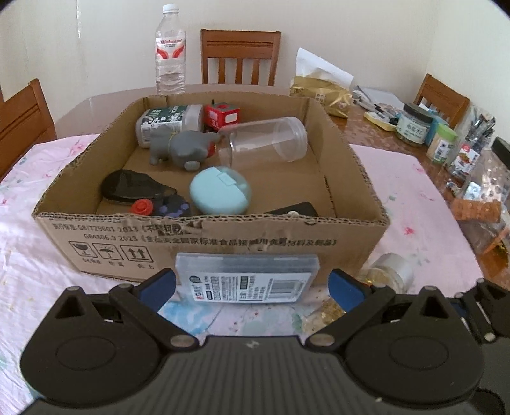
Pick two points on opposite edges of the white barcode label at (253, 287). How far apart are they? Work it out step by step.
True span ≈ 7.6 cm
Edges: (190, 287), (304, 287)
Span in pixels = 304 − 190 = 114 px
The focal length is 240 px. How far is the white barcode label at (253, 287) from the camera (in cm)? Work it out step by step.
Depth = focal length × true span / span in pixels = 240 × 7.6 / 114 = 16.0 cm
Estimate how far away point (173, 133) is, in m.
0.24
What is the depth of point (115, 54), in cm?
90.3
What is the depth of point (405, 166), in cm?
33.1
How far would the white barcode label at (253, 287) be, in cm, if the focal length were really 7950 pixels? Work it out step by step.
Depth = focal length × true span / span in pixels = 7950 × 7.6 / 114 = 530.0 cm
